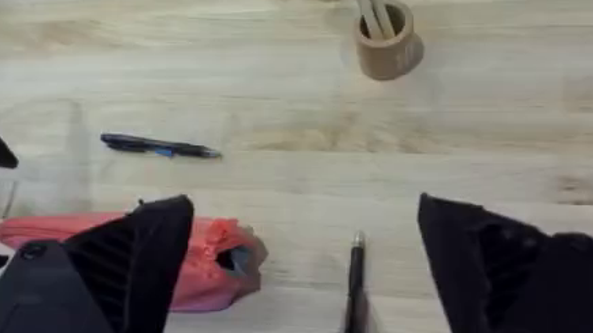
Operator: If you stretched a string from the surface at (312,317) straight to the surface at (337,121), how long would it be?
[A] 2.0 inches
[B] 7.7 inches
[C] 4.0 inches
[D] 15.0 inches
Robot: B
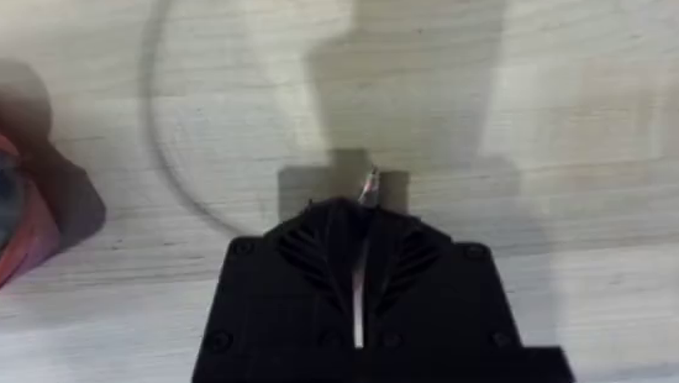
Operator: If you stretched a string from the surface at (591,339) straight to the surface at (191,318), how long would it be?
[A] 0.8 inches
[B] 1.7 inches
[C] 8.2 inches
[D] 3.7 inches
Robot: C
